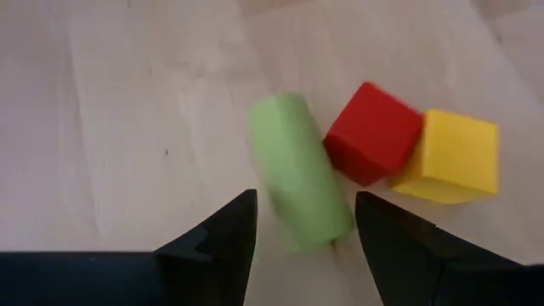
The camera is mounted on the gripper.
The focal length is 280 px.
Operator: depth of the red cube near (372, 132)
Robot: 10.9 cm
Operator: The spot at pixel (506, 257) or the green cylinder near (299, 172), farther from camera?
Robot: The spot at pixel (506, 257)
Operator: Camera distance of the yellow cube near (449, 156)?
Robot: 10.6 cm
Operator: Camera distance of the spot at pixel (390, 90)?
Robot: 15.3 cm
Operator: closer to camera: the spot at pixel (390, 246) or the spot at pixel (464, 83)?
Robot: The spot at pixel (390, 246)
Operator: Which is nearest the camera out of the spot at pixel (476, 177) and the spot at pixel (232, 80)?
Robot: The spot at pixel (476, 177)
Operator: I'd like the distance from the camera to the spot at pixel (19, 211).
Robot: 12.3 cm
Operator: Please compute the straight-line distance between the spot at pixel (232, 80) and the red cube near (372, 132).
Robot: 8.0 cm
